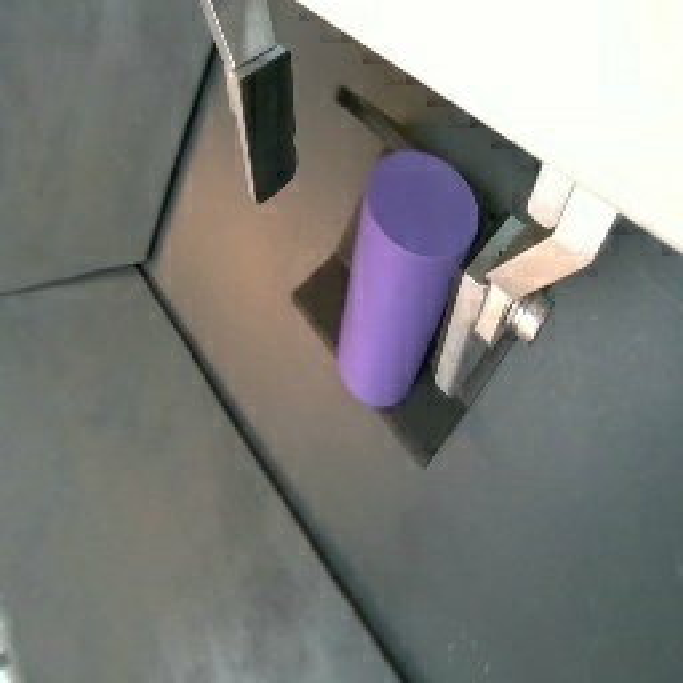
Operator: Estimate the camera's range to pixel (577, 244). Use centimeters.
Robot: 8.3
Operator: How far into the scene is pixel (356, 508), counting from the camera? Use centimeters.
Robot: 31.3
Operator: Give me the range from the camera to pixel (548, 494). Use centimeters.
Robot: 24.1
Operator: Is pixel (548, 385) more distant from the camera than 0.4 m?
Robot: no
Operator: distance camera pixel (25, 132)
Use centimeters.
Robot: 35.1
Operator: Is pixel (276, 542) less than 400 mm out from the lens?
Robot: yes
